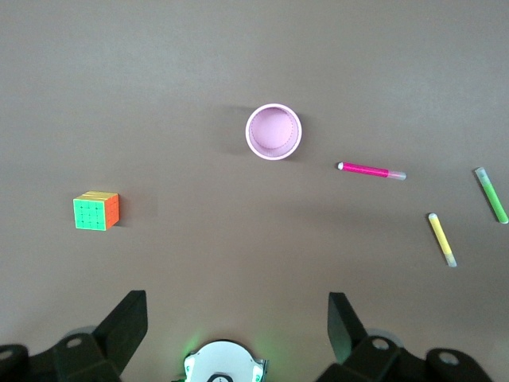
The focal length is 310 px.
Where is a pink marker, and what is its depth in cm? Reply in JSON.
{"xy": [371, 170], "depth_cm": 60.4}
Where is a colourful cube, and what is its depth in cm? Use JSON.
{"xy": [96, 210], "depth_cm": 58.5}
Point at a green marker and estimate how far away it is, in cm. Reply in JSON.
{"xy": [491, 194], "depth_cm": 60.7}
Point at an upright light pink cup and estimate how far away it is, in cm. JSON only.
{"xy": [250, 132], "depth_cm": 53.4}
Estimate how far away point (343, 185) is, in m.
0.619
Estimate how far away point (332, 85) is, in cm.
56.8
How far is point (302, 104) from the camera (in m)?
0.579
